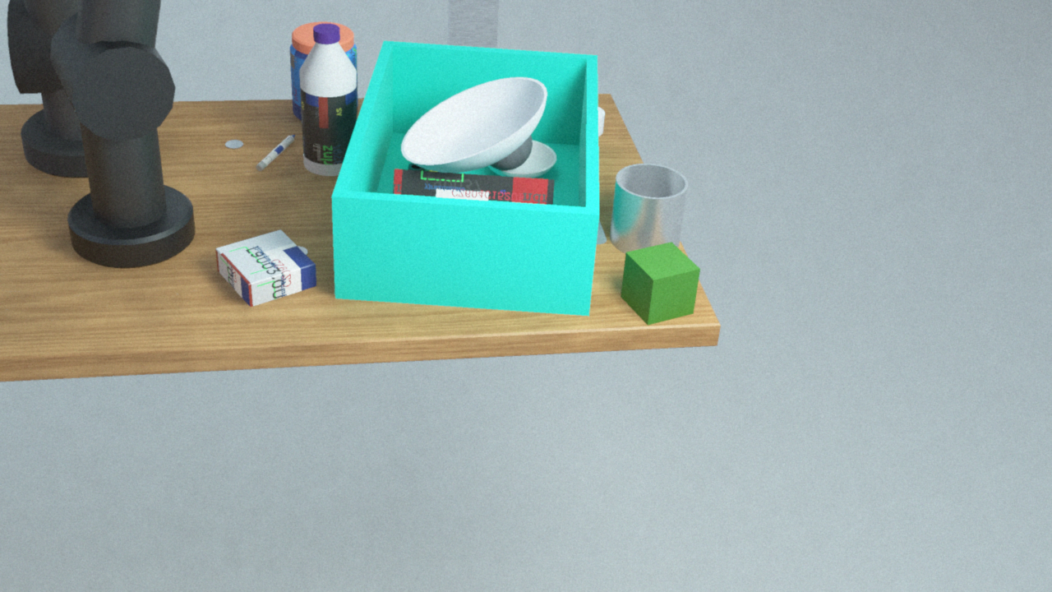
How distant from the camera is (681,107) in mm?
3786

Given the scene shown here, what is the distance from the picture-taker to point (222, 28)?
407.4 cm

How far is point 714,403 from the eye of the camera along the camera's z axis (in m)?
2.647

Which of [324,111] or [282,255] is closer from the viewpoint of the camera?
[282,255]

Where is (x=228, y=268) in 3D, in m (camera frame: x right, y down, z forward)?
(-0.304, -0.028, 1.320)

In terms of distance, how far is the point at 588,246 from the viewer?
4.177 ft

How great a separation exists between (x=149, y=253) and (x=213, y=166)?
22.3 centimetres

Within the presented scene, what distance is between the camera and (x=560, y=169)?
5.141 ft

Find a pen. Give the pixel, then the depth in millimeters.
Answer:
(275, 153), 1552 millimeters

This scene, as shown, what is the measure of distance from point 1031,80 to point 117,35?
350.2 centimetres

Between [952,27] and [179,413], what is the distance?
10.080 ft

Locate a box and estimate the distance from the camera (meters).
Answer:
(265, 267), 1.310 meters

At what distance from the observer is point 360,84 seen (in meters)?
3.794

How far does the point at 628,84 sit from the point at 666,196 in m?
2.507

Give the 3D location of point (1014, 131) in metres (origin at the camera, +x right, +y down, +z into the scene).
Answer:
(1.426, -0.478, 3.772)

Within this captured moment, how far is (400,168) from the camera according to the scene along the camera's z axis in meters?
1.548

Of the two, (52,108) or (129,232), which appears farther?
(52,108)

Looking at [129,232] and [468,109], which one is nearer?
[129,232]

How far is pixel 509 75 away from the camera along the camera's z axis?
157.3cm
